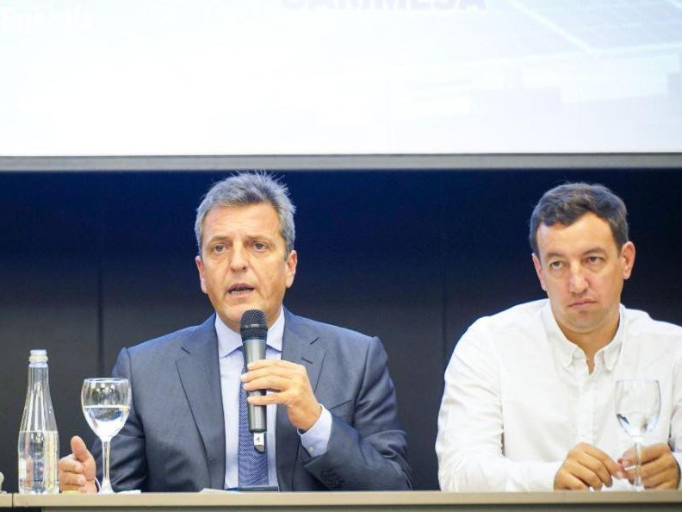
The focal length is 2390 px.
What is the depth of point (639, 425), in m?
3.70
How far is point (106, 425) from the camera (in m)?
3.77
